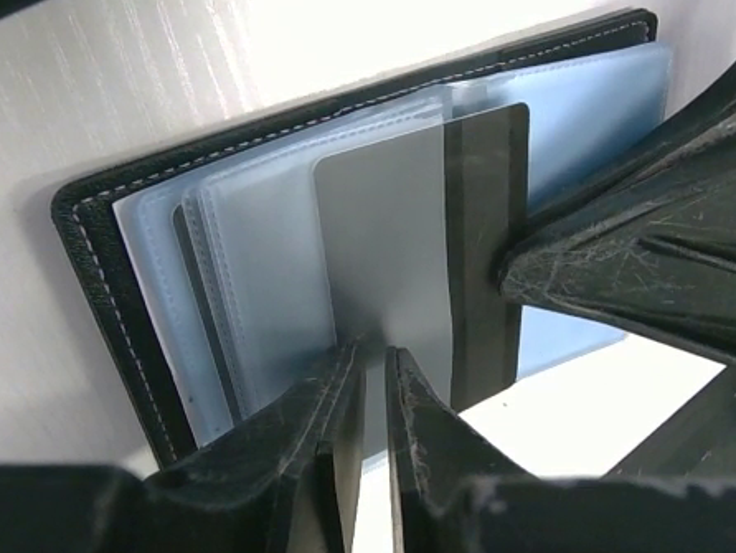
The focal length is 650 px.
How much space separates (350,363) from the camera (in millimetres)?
130

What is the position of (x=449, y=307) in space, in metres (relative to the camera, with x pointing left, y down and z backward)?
(-0.021, 0.008, -0.164)

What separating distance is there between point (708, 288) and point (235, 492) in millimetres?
130

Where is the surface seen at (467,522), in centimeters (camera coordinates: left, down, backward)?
(-0.5, 1.2, -3.2)

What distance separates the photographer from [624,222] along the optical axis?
5.71 inches

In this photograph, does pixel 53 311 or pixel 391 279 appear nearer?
pixel 53 311

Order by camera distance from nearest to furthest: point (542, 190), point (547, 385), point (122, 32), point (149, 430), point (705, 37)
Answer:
point (122, 32)
point (149, 430)
point (542, 190)
point (705, 37)
point (547, 385)

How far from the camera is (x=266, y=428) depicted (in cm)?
9.2

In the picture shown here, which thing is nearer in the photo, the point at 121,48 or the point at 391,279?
the point at 121,48

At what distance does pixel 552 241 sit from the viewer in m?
0.149

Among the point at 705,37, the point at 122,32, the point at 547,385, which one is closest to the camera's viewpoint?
the point at 122,32

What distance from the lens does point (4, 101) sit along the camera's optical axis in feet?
0.336

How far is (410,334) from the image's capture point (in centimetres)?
16.1

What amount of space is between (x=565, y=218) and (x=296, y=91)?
68mm

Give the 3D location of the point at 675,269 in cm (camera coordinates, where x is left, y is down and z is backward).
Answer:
(-7.3, -0.2, -15.1)

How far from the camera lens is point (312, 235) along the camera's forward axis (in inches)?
5.24

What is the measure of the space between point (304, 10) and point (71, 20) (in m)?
0.042

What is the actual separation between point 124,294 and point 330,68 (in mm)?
60

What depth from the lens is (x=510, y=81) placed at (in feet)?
0.487

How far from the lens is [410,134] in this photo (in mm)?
135

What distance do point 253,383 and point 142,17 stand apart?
0.075 metres

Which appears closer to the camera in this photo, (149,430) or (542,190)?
(149,430)
